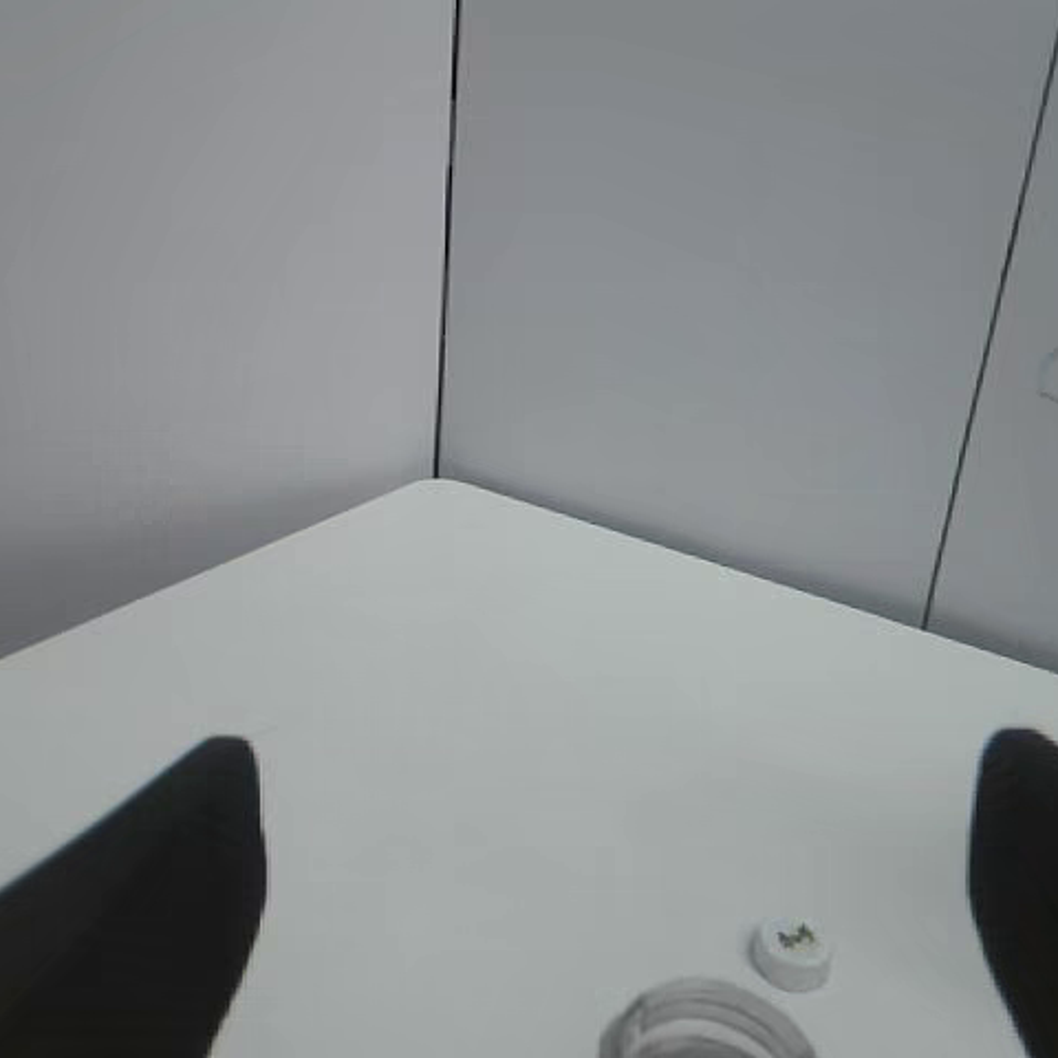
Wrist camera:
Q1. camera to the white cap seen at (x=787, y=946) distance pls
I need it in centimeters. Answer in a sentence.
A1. The depth of the white cap seen at (x=787, y=946) is 40.4 centimeters.

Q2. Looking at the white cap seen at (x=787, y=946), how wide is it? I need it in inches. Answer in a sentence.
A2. The span of the white cap seen at (x=787, y=946) from edge to edge is 1.1 inches.

